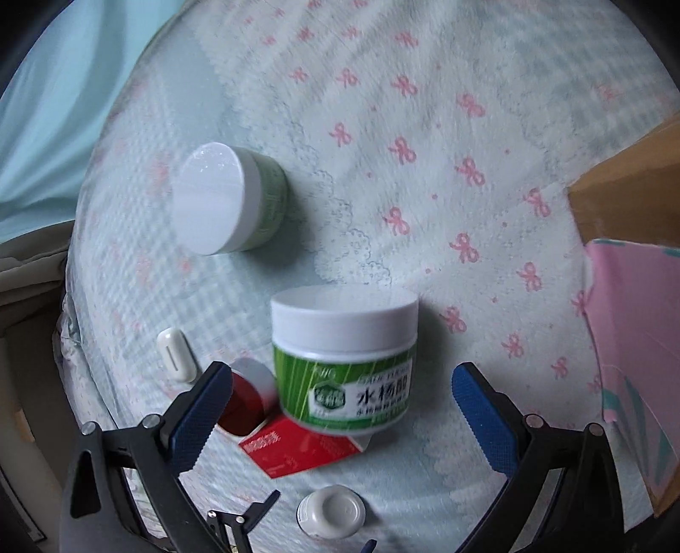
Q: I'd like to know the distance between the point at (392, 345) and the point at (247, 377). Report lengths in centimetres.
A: 13
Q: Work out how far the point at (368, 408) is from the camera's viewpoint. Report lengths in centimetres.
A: 10
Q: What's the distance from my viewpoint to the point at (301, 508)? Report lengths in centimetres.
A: 17
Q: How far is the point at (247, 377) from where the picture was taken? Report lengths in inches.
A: 7
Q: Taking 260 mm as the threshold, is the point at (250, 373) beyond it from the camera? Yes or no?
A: No.
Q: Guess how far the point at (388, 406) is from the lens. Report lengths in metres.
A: 0.10
